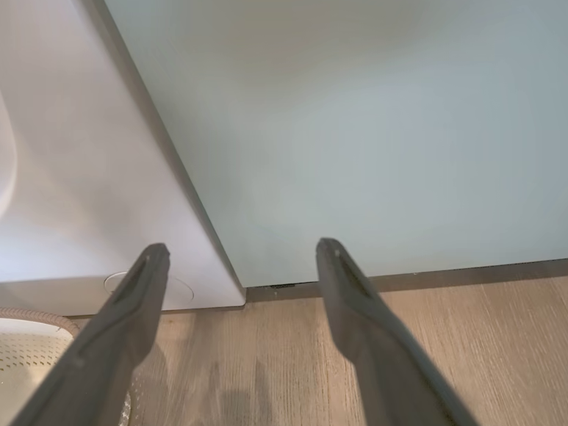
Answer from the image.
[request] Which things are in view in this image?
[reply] In view are two gripper fingers, a pale green panel, a white appliance, a light-coloured basket and a wood-look floor.
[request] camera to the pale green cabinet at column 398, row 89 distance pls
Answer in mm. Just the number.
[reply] 226
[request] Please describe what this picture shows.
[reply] The picture shows two dark gripper fingers above a wood-look floor, facing a pale green panel beside a white appliance, with part of a light-coloured basket at the lower left.
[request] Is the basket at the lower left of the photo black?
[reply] No, the basket at the lower left is white or cream.
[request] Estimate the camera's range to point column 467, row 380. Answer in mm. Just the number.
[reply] 402
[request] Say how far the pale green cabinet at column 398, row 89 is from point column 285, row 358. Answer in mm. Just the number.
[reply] 337
